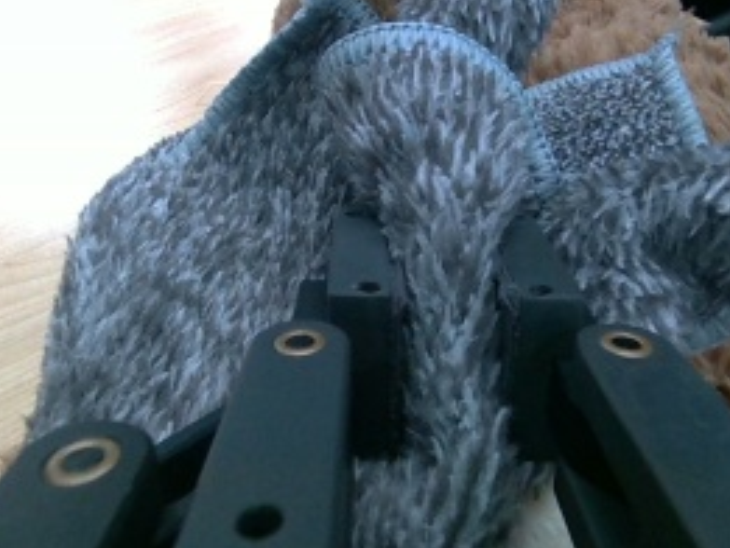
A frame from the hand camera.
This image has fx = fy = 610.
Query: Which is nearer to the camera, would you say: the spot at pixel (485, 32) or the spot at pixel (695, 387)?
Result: The spot at pixel (695, 387).
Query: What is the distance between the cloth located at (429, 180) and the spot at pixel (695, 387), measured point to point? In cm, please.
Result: 4.8 cm.
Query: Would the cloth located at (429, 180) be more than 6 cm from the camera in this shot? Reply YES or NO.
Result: YES.
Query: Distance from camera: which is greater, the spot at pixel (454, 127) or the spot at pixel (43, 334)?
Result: The spot at pixel (43, 334).
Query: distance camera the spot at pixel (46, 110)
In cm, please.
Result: 31.2 cm.
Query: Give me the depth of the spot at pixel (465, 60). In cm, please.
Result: 9.7 cm.
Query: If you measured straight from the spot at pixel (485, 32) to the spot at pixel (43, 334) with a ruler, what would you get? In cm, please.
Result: 19.1 cm.
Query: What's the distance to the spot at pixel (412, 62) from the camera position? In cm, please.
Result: 9.8 cm.
